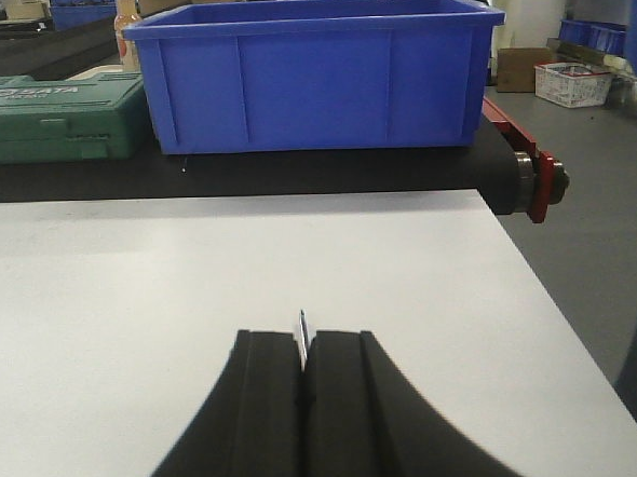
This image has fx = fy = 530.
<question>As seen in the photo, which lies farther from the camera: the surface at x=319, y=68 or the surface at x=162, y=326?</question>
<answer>That would be the surface at x=319, y=68.</answer>
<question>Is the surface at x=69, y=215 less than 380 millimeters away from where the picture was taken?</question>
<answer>no</answer>
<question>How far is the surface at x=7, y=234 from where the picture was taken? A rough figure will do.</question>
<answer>The depth is 645 millimeters.</answer>
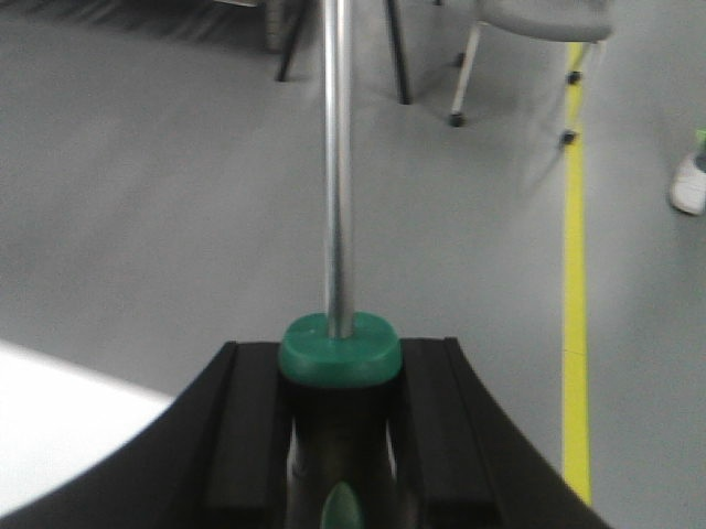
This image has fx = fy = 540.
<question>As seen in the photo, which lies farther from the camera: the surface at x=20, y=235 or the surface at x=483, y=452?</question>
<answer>That would be the surface at x=20, y=235.</answer>
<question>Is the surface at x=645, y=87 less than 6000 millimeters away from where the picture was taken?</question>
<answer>yes</answer>
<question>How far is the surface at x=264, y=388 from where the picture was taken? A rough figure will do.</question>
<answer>The depth is 94 millimeters.</answer>
